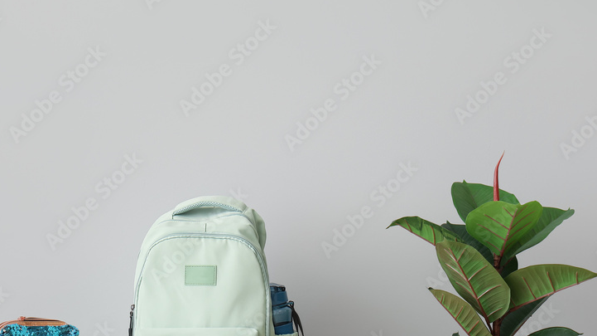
Input: Compared with pixel (540, 164), is the blue water bottle at (281, 309) closer to the camera?
Output: Yes.
Input: What's the depth to the mint green backpack at (208, 327)?
Output: 1.65 m.
Input: Checking: how far is pixel (380, 74) from my camera right now?
Output: 2.03 m.
